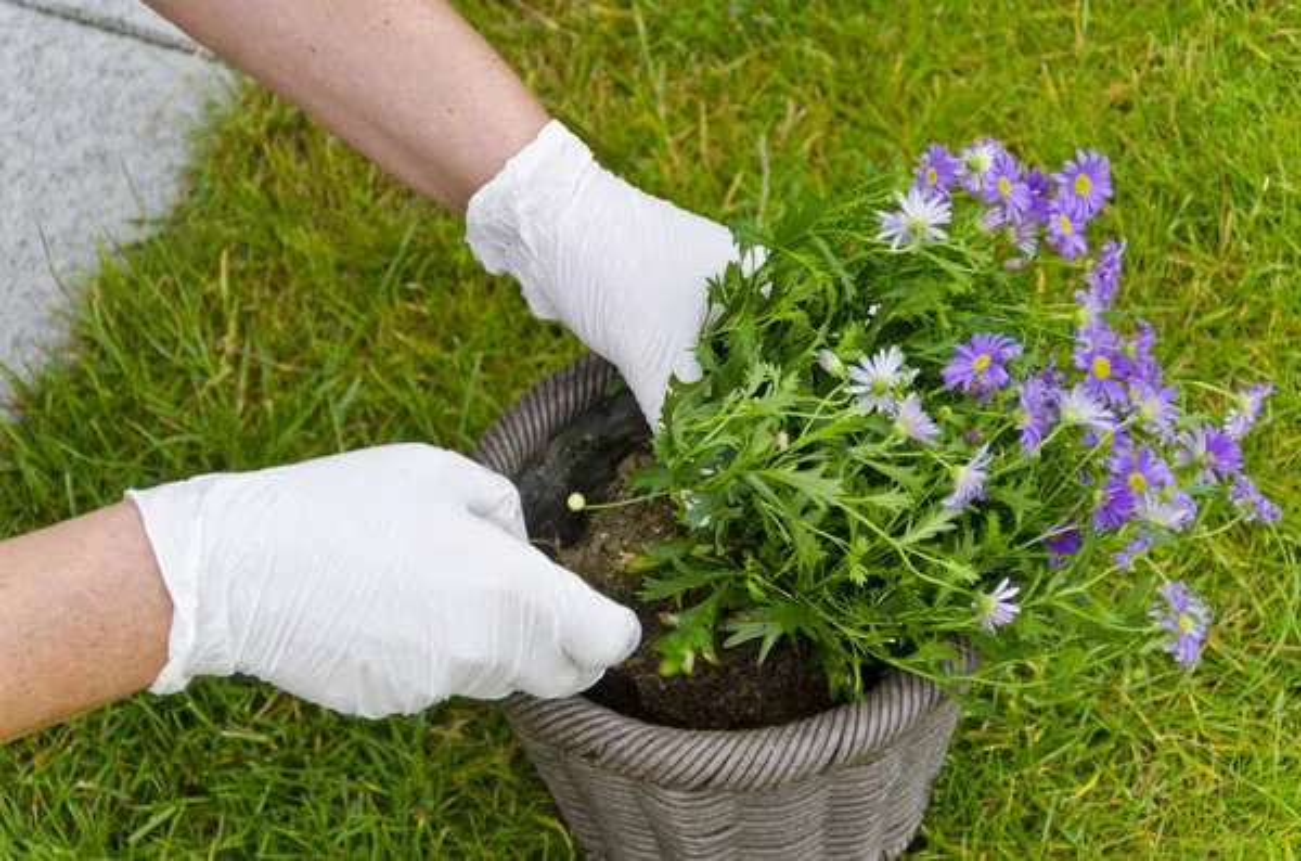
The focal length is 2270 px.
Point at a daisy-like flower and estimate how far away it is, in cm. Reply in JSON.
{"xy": [1182, 621], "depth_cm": 99.3}
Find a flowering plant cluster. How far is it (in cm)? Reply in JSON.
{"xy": [942, 439], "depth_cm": 96.4}
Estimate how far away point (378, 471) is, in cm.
103.5
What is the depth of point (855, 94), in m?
1.45
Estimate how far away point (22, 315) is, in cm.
137.9
